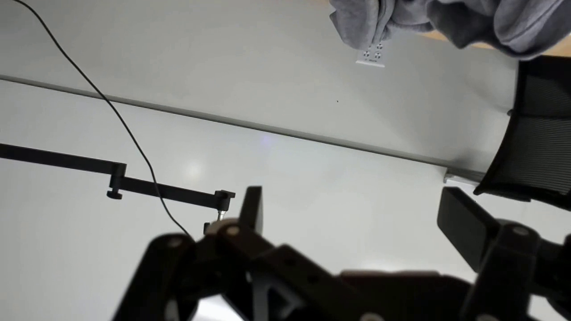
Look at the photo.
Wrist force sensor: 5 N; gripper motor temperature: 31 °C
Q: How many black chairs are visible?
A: There is one black chair visible.
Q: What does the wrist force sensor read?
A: 5 N
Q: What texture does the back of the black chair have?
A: It has a mesh texture.
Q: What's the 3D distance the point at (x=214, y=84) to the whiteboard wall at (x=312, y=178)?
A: ~0.60 metres.
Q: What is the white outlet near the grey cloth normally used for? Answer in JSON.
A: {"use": "supplying electrical power to plugged-in devices"}
